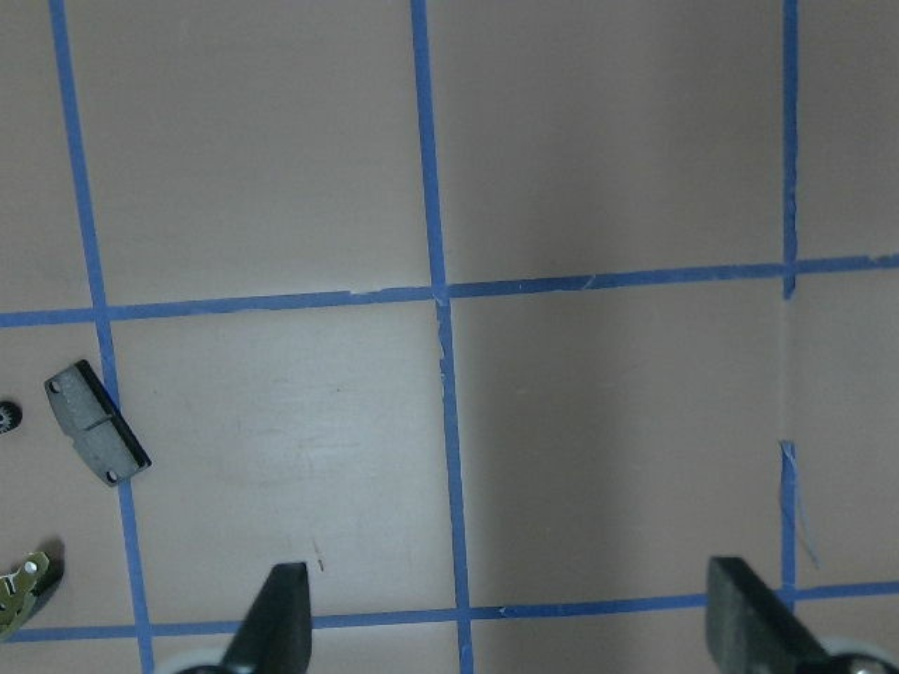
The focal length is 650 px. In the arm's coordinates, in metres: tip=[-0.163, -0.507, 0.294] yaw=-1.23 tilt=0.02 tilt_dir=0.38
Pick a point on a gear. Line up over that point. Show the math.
Gear: pixel (10, 413)
Spot straight below the gripper: (474, 380)
Offset right in the picture ≈ -0.330 m
Offset up in the picture ≈ -0.017 m
Picture right, in the arm's axes = (cos(yaw), sin(yaw)) = (cos(-1.23), sin(-1.23)) = (0.334, -0.942)
Picture up, in the arm's axes = (-sin(yaw), cos(yaw)) = (0.942, 0.334)
Move = offset right * picture right + offset up * picture up = -0.330 * (0.334, -0.942) + (-0.017) * (0.942, 0.334) = (-0.126, 0.305) m
New position = tip + move = (-0.163, -0.507) + (-0.126, 0.305) = (-0.289, -0.202) m
Distance to move = sqrt((-0.126)^2 + 0.305^2) = 0.330 m
Lined up before moving (within 0.02 m)? 0.330 >= 0.02, so no
